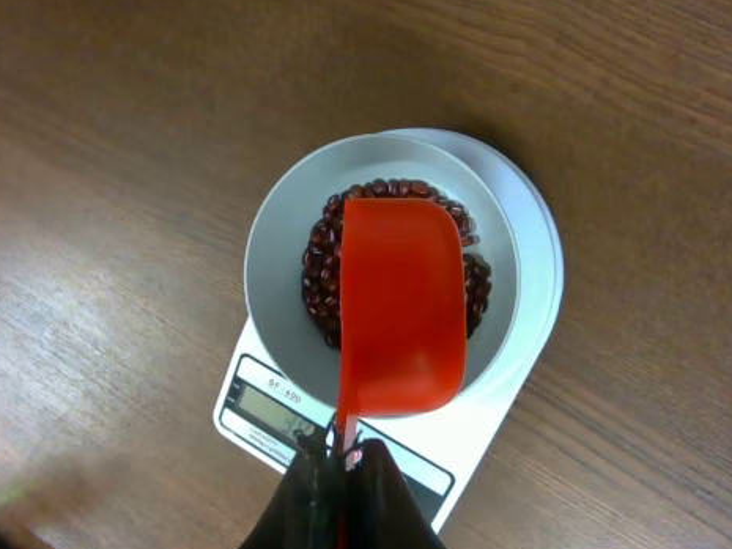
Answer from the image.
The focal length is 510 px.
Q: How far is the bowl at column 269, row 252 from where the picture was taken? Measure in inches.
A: 9.5 in.
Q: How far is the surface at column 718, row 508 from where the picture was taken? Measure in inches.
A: 10.3 in.
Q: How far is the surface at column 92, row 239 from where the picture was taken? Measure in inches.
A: 14.3 in.
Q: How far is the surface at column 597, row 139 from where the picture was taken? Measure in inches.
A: 10.5 in.
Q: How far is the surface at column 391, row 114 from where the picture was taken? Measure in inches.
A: 11.7 in.
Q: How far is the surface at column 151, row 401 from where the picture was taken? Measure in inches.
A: 14.0 in.
